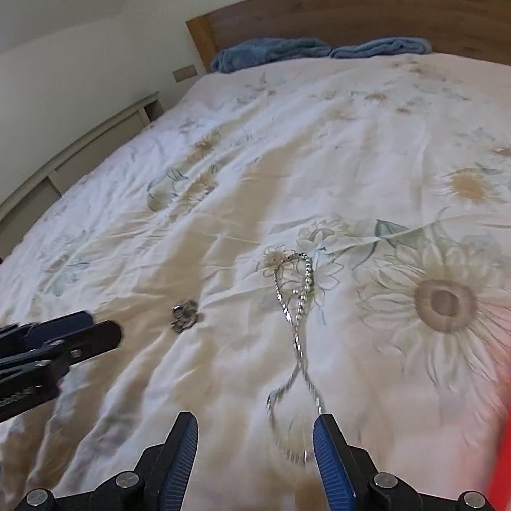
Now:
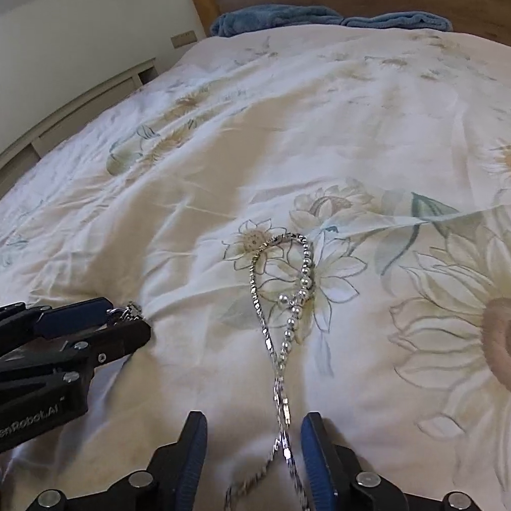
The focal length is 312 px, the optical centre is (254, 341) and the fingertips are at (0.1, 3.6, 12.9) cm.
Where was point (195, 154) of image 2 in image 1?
[226, 199]
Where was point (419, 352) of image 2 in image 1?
[374, 311]
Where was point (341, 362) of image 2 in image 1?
[330, 320]
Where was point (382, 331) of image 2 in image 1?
[352, 301]
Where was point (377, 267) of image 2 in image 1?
[349, 267]
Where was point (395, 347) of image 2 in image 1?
[360, 308]
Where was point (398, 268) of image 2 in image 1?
[362, 267]
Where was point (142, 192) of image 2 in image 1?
[191, 226]
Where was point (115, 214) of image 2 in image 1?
[173, 241]
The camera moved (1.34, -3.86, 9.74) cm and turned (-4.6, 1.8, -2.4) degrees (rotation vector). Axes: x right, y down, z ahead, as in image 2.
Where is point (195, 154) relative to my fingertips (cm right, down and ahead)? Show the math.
Same point in image 1: (226, 199)
Lens distortion: too large to triangulate
Depth ≈ 21.7 cm
Right of the camera ≈ -4.8 cm
Down from the camera ≈ -15.1 cm
From the fingertips = (right, down, depth) - fingertips = (-4.8, -15.1, 21.7) - (0.1, 3.6, 12.9) = (-4.9, -18.7, 8.8) cm
Is that point where the fingertips would close? no
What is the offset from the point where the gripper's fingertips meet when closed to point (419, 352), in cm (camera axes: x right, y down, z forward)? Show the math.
Same point in image 1: (374, 311)
Lens distortion: large, but it mostly cancels out here
Corrected for the turn = (374, 311) rotated by (4.6, -1.8, 2.4) degrees = (366, 291)
Parallax in y = 291 - 352 = -61 px
Pixels from centre = 291 - 341 = -50 px
Depth = (focal length × move down - pixels from centre × move ahead) / parallax = (312 × (-3.86) - (-50) × 9.74) / (-61) = (-1204.32 - (-487)) / (-61) = -717.32 / (-61) = 11.8 cm
Right of the camera ≈ 7.0 cm
Down from the camera ≈ 0.5 cm
From the fingertips = (right, down, depth) - fingertips = (7.0, 0.5, 11.8) - (0.1, 3.6, 12.9) = (6.9, -3.1, -1.1) cm
Is that point where the fingertips would close? no
